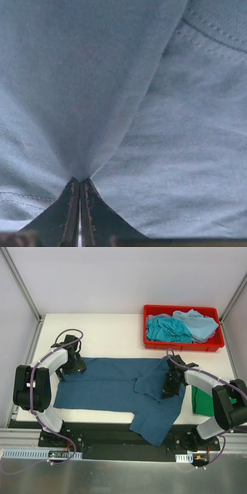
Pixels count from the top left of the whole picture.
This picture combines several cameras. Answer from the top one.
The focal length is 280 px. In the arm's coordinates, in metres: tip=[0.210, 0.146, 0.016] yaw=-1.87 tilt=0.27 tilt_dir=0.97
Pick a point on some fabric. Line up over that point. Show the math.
Fabric: pixel (67, 81)
Going straight down, the gripper lands at: (80, 183)
Gap right in the image ≈ -0.003 m
Gap up in the image ≈ 0.064 m
Image right, in the arm's axes = (cos(yaw), sin(yaw)) = (cos(-1.87), sin(-1.87)) = (-0.295, -0.956)
Image up, in the arm's axes = (-sin(yaw), cos(yaw)) = (0.956, -0.295)
Move = gap right × image right + gap up × image up = -0.003 × (-0.295, -0.956) + 0.064 × (0.956, -0.295) = (0.062, -0.016) m
Target = tip + move = (0.210, 0.146) + (0.062, -0.016) = (0.272, 0.130) m
Length of the move = √(0.062² + (-0.016)²) = 0.064 m
Lined up before the move (within 0.02 m)? 0.064 ≥ 0.02, so no
